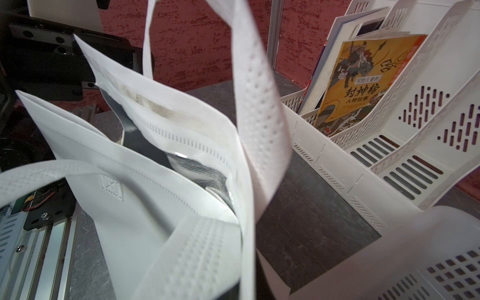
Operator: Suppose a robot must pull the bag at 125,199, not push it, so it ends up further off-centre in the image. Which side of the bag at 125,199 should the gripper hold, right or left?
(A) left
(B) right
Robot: (A) left
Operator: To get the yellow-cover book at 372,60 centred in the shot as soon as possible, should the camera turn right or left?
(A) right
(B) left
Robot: (A) right
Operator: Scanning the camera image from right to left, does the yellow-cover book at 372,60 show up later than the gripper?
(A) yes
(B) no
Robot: (B) no
